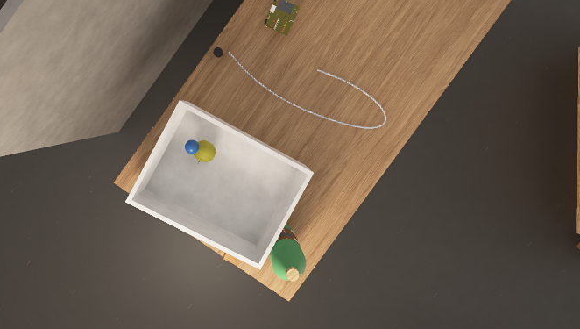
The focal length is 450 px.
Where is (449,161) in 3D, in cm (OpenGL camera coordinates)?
(76.7, 1.3, -220.1)

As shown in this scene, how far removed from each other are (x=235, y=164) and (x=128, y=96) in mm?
652

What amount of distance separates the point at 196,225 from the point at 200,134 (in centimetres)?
26.9

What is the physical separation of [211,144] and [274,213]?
284mm

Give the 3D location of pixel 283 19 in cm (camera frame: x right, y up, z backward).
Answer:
(-1.9, 41.7, -129.6)

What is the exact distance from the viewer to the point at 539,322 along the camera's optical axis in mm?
2360

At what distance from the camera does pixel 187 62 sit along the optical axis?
2007 mm

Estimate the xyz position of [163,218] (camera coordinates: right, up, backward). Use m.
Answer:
(-0.333, -0.143, -1.188)

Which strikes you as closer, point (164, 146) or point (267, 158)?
point (164, 146)

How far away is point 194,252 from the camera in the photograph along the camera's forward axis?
2118mm

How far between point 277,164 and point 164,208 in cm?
35.4

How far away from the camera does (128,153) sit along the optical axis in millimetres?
2028

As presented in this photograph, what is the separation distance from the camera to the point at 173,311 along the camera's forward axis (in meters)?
2.14

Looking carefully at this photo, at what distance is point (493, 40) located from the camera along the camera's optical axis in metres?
2.15

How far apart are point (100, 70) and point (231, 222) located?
0.58m

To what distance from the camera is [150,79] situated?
1.89 meters

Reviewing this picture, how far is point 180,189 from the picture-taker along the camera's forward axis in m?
1.35

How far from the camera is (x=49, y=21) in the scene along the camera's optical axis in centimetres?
81.0

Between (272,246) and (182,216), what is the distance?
0.890 feet

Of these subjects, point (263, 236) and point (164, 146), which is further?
point (263, 236)
